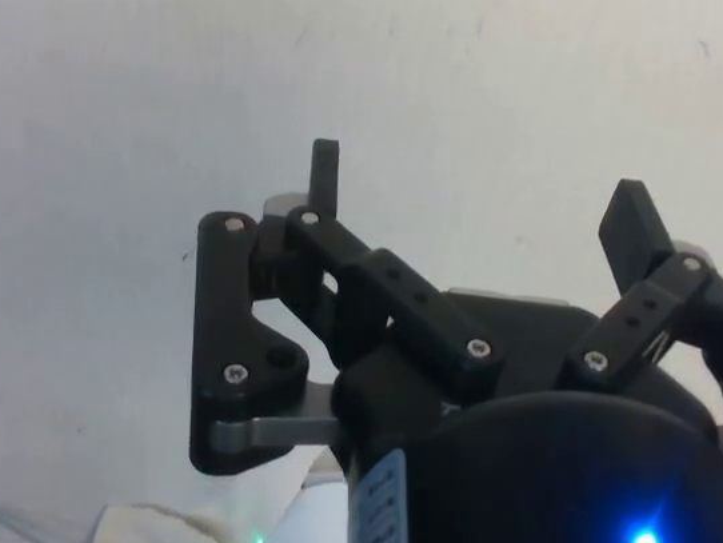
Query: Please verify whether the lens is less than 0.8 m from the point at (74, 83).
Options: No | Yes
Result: Yes
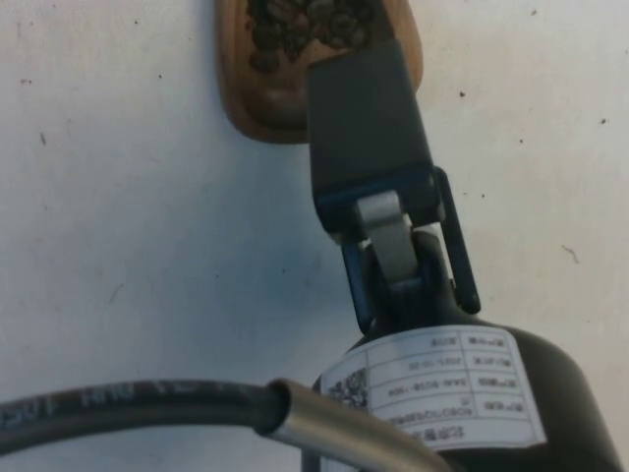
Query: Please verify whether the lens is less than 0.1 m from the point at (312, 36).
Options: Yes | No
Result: No
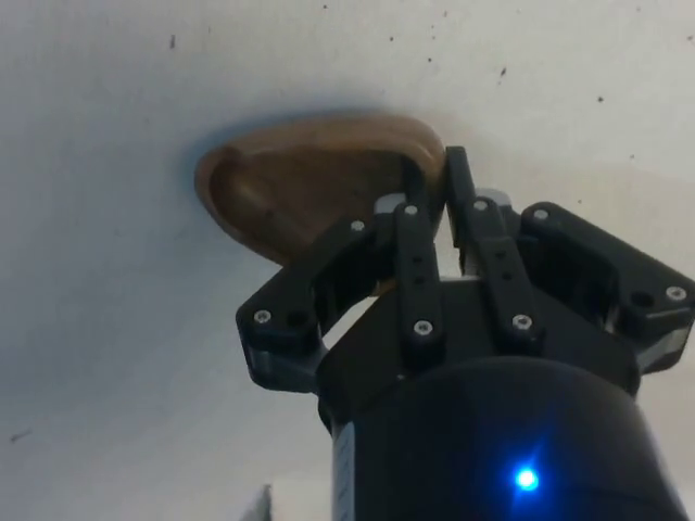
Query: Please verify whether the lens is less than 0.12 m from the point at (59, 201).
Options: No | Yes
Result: No
